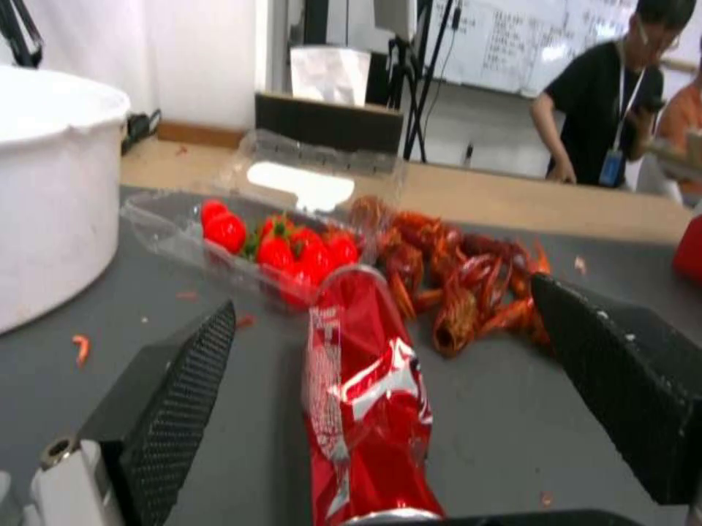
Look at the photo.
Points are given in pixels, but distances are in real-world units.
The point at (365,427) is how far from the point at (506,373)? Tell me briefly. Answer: roughly 151 mm
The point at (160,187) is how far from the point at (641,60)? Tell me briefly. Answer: roughly 2057 mm
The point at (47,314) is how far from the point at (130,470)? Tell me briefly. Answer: roughly 228 mm
